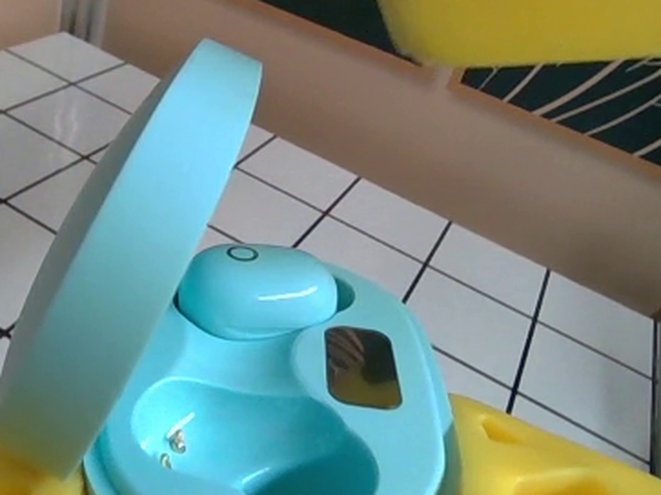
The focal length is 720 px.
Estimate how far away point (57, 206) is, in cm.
57.4
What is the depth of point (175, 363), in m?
0.080
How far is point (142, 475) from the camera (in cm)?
6.7
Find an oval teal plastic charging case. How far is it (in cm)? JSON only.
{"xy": [244, 395], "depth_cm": 7.7}
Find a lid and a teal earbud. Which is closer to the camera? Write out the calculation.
Lid: pixel (124, 248), depth ≈ 6.2 cm
Teal earbud: pixel (244, 290), depth ≈ 8.8 cm
Depths: 6.2 < 8.8
Answer: lid
